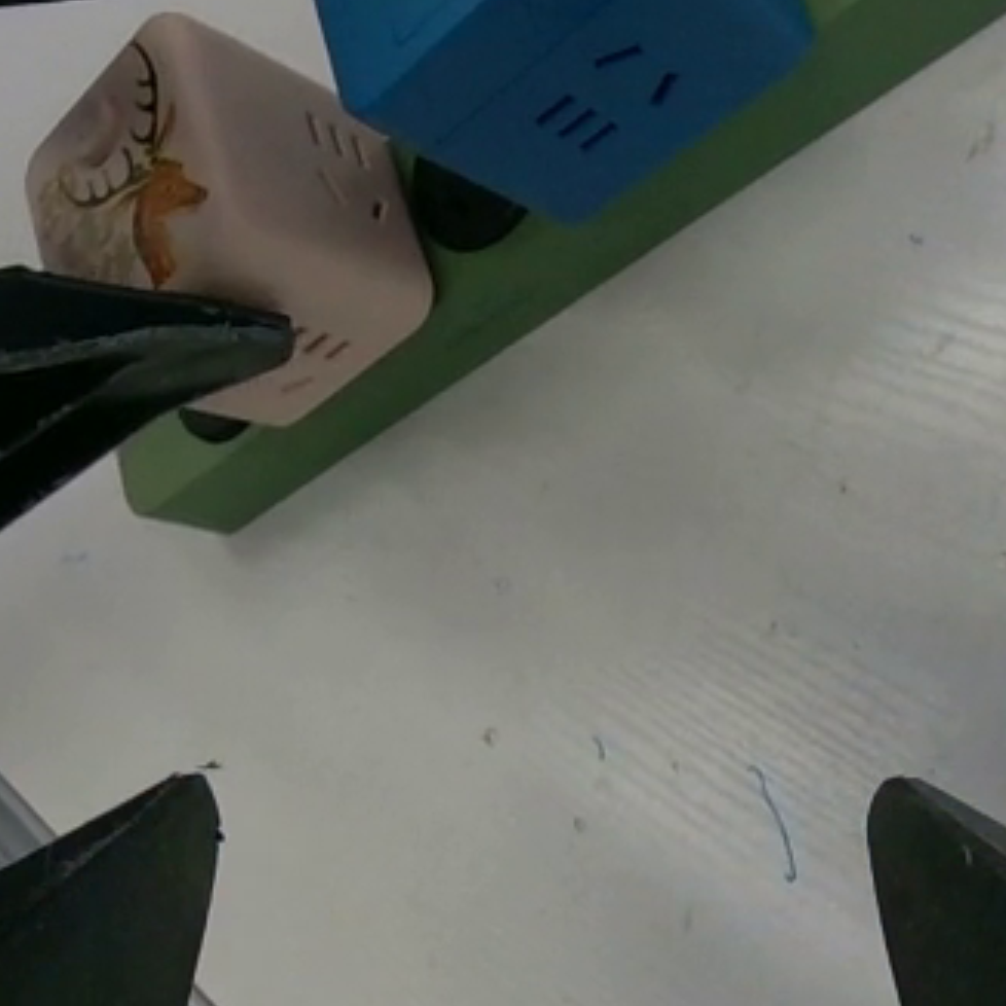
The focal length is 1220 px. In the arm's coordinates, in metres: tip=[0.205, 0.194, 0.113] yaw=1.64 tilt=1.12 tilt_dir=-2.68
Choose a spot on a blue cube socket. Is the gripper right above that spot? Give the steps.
Blue cube socket: pixel (544, 47)
Spot straight below the gripper: (873, 801)
Error right in the image ≈ -0.018 m
Error up in the image ≈ 0.120 m
Image right, in the arm's axes = (cos(yaw), sin(yaw)) = (cos(1.64), sin(1.64)) = (-0.069, 0.998)
Image up, in the arm's axes = (-sin(yaw), cos(yaw)) = (-0.998, -0.069)
Move = error right × image right + error up × image up = -0.018 × (-0.069, 0.998) + 0.120 × (-0.998, -0.069) = (-0.119, -0.026) m
New position = tip + move = (0.205, 0.194) + (-0.119, -0.026) = (0.086, 0.168) m
Distance to move = √((-0.119)² + (-0.026)²) = 0.122 m
Lined up (within 0.02 m)? 0.122 ≥ 0.02, so no
